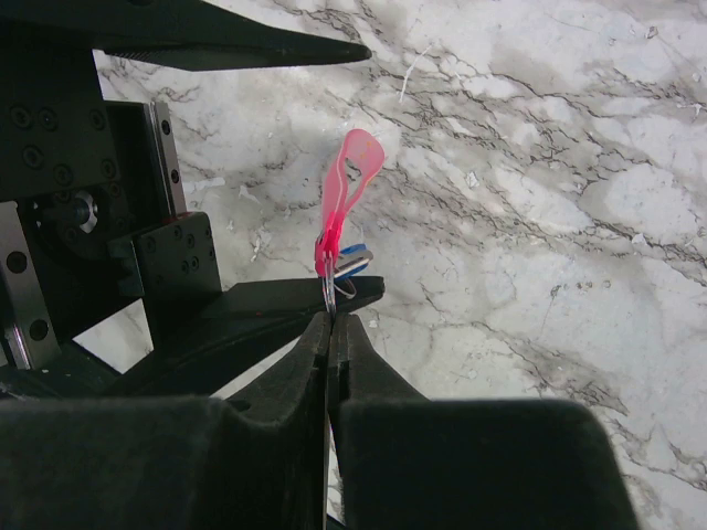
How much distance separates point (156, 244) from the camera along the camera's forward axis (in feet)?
0.53

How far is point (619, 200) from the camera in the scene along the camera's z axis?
0.29 metres

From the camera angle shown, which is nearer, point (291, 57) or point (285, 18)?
point (291, 57)

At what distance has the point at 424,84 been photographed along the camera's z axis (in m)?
0.29

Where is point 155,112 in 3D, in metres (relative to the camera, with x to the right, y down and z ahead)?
(-0.080, -0.062, 0.171)

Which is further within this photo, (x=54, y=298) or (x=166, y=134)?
(x=166, y=134)

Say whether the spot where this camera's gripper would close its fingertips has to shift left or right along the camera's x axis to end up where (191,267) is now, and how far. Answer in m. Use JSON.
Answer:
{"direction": "left", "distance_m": 0.062}

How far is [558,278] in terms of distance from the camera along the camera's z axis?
0.31 metres

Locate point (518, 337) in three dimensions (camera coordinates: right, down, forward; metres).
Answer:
(0.118, 0.051, 0.315)

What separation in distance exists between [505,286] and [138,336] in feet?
0.91

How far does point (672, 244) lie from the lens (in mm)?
298

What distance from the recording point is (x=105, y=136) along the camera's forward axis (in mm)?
139

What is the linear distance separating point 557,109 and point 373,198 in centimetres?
13.5

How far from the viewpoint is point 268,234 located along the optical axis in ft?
1.03

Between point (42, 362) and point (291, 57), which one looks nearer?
point (42, 362)

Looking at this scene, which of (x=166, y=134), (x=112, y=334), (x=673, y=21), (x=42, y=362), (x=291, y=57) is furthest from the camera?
(x=112, y=334)

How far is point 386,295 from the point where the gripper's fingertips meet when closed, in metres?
0.17

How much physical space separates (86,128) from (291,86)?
187 mm

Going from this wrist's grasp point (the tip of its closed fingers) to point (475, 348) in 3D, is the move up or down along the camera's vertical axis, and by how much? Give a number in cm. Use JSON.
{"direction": "down", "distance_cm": 4.1}

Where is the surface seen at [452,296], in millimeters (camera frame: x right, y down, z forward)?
(70, 21, 313)

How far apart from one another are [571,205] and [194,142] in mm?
266

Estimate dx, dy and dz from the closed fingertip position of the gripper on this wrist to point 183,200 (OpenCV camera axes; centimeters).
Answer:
(-6.8, -4.7, 4.0)

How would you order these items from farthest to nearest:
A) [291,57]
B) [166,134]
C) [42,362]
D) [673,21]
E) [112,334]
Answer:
[112,334] → [673,21] → [166,134] → [291,57] → [42,362]

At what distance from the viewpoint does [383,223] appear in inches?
12.09

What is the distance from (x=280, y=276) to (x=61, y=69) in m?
0.21

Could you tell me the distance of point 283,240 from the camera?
0.31 m

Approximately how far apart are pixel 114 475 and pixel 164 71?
32.9 centimetres
